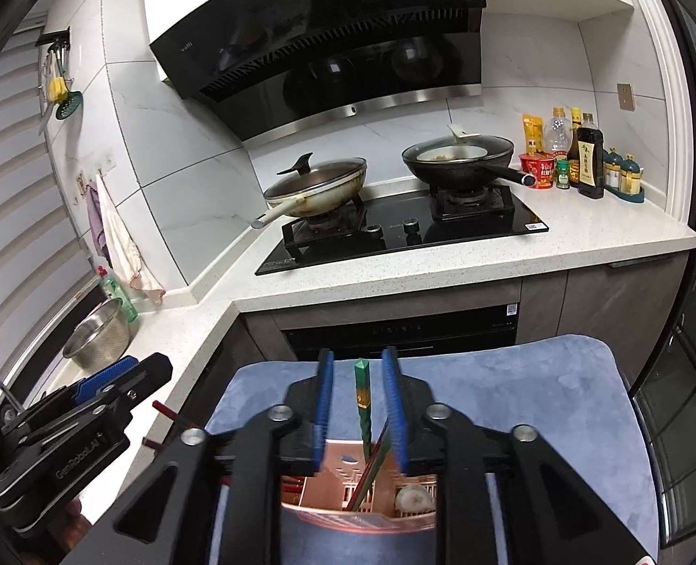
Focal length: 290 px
Q1. depth of pixel (x=219, y=289)
A rough figure will do. Don't use digits.
A1. Seventy-six centimetres

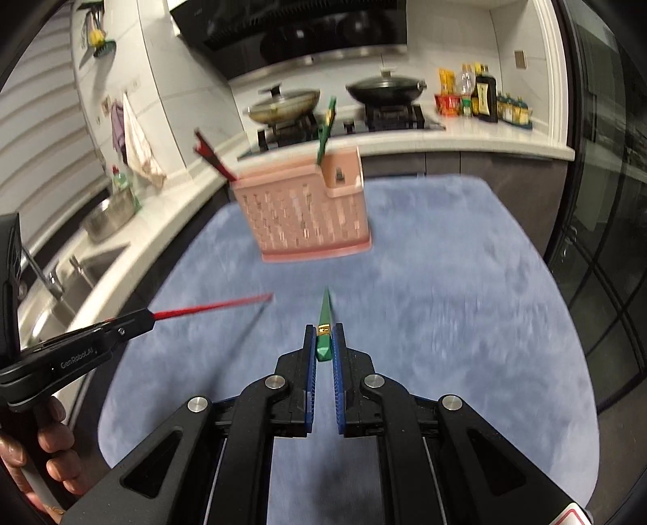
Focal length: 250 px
Q2. depth of pixel (x=255, y=172)
A rough figure will do. Don't use digits.
A2. Thirty-six centimetres

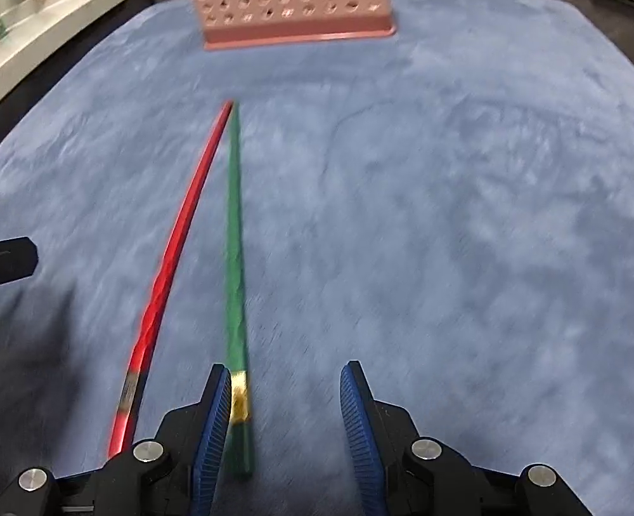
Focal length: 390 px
Q3. depth of pixel (x=507, y=197)
A rough figure will do. Don't use digits.
A3. Nineteen centimetres

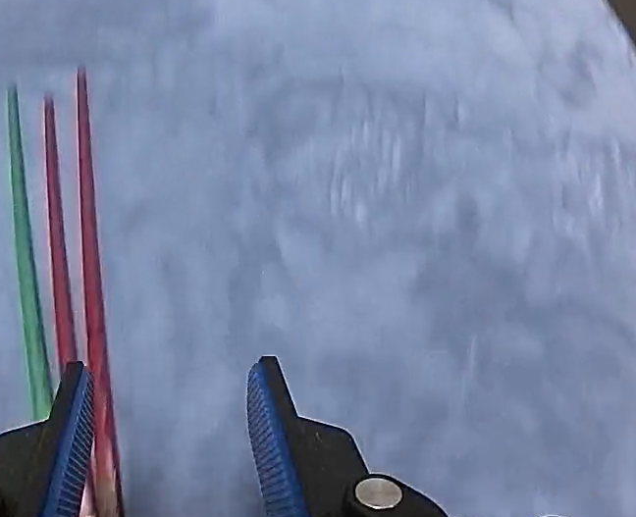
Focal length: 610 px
Q4. depth of pixel (x=34, y=309)
A rough figure will do. Don't use digits.
A4. Twenty-one centimetres

